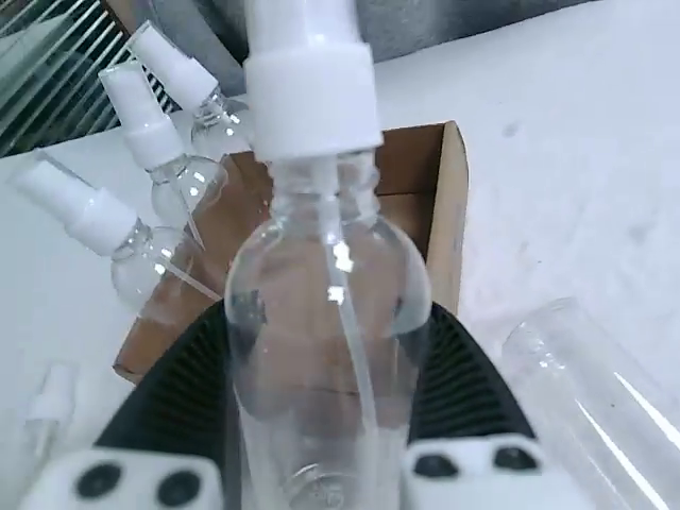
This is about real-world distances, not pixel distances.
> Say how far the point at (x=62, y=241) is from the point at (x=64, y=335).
12.2 cm
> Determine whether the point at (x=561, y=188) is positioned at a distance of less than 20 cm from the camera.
No
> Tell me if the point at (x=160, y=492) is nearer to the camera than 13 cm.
Yes
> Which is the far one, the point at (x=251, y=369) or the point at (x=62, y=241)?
The point at (x=62, y=241)
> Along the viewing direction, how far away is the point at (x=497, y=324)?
23.8 cm
